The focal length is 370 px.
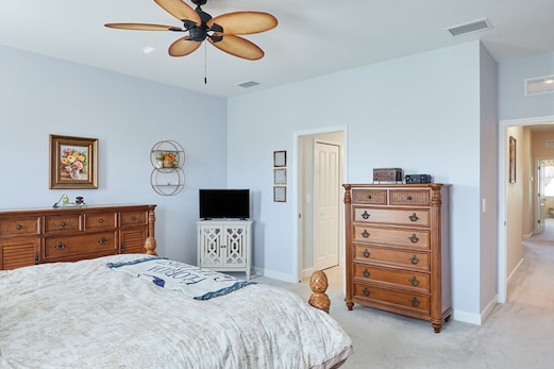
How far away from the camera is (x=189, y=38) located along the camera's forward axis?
273cm

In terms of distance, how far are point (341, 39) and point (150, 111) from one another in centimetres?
287

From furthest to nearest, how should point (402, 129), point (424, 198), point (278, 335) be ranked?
point (402, 129) > point (424, 198) > point (278, 335)

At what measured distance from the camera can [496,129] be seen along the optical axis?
13.9 ft

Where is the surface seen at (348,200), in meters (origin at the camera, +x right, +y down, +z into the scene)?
(0.80, 0.18, 4.08)

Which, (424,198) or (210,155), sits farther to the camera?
(210,155)

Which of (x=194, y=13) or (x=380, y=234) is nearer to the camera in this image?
(x=194, y=13)

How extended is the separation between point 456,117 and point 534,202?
7.93 m

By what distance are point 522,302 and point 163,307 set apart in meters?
4.35

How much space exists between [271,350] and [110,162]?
3.80m

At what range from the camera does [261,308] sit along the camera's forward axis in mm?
1892

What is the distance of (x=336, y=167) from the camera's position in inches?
250

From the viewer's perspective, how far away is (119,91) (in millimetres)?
4822

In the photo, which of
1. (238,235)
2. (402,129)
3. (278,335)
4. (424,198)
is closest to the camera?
(278,335)

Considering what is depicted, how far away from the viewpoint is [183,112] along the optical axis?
18.2 feet

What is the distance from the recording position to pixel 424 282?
3574 mm

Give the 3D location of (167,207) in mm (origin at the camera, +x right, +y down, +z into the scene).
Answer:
(-1594, 340, 5357)

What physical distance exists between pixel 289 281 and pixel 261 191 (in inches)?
56.5

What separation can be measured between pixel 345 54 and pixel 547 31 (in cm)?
192

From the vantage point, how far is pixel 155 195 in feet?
17.2

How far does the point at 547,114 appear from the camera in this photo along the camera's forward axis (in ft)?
13.0

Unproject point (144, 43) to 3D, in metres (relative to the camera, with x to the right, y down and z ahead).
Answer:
(-1.37, -1.46, 3.78)

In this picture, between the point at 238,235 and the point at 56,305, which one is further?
the point at 238,235
